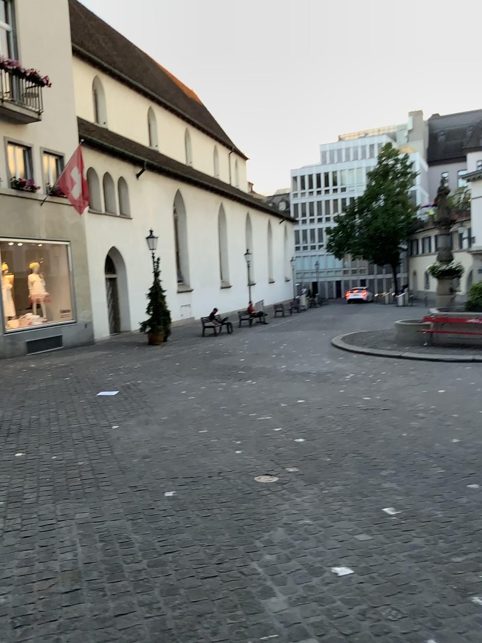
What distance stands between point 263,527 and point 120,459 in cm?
192

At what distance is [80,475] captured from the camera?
4410mm

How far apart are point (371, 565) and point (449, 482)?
5.26ft

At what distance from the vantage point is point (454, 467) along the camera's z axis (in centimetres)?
445

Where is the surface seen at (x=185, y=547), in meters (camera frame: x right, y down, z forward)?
(-0.31, 1.32, 3.03)

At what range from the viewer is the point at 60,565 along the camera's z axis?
9.38 ft

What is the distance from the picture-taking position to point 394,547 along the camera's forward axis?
118 inches

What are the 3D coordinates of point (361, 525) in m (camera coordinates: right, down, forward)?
(0.75, 1.30, 3.31)

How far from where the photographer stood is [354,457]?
4.76m

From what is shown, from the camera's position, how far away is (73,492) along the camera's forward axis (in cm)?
401

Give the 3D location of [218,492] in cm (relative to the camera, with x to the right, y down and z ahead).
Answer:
(-16, 130, 391)

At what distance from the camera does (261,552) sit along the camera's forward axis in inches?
116

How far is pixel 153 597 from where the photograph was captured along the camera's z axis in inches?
99.3

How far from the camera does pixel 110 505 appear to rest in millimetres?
3725
